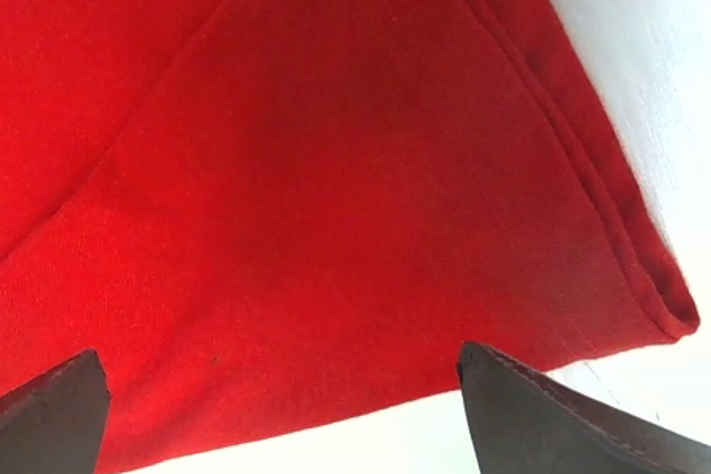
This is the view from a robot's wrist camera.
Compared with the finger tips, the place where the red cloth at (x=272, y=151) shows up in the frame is higher.
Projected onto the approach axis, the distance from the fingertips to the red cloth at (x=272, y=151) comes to 8 cm.
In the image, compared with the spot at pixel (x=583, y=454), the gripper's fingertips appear higher.
